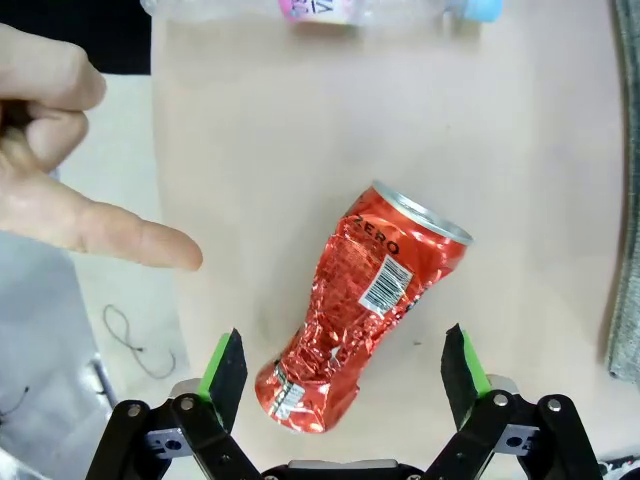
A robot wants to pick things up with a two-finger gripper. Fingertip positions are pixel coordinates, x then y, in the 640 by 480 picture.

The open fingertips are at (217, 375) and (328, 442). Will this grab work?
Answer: No

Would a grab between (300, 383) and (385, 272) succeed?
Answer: No

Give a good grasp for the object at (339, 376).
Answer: [[290, 271], [405, 335]]

